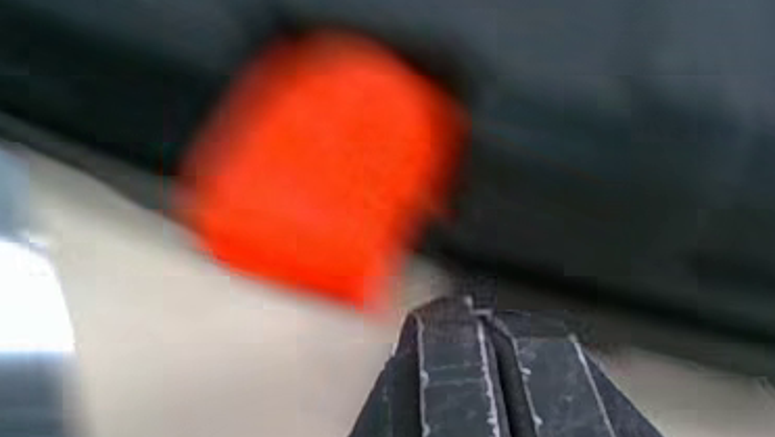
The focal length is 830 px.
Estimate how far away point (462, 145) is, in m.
0.123
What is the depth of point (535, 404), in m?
0.073
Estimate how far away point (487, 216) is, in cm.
13.1
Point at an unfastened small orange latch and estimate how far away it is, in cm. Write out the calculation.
Position in the image: (316, 174)
Opposite edges: (250, 273), (398, 58)
Size in pixels = sqrt((398 - 250)^2 + (273 - 58)^2) = 261 px
Actual size: about 4.0 cm
Depth = focal length * actual size / size in pixels = 830 * 4.0 / 261 = 12.7 cm
